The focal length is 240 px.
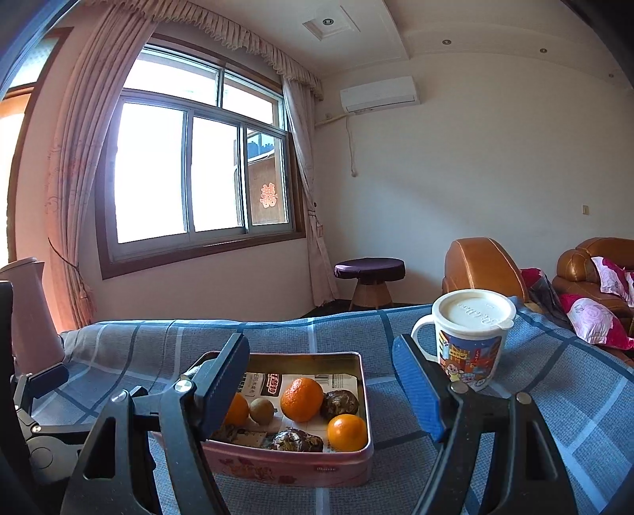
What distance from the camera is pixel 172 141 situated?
46.66 inches

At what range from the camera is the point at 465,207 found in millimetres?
1928

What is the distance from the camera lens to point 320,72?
2.093m

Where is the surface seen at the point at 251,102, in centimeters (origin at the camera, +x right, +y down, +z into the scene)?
(-63.8, -158.5, 180.2)

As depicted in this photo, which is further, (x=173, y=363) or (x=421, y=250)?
(x=421, y=250)

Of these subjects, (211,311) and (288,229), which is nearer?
(211,311)

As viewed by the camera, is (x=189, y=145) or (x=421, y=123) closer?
(x=189, y=145)

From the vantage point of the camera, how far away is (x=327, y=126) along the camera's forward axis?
92.57 inches

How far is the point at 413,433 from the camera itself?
18.1cm

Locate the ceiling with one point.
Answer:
(455, 35)

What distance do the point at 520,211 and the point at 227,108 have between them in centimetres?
275.4

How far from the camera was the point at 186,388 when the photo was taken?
7.0cm

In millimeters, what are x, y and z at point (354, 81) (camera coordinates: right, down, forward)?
(393, -2132, 2075)

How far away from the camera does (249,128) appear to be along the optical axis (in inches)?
68.68

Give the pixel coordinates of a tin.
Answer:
(366, 403)

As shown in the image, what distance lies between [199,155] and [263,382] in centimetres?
165.7

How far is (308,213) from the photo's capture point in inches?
93.18

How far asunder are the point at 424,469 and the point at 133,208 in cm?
152.1

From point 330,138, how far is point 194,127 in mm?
1516
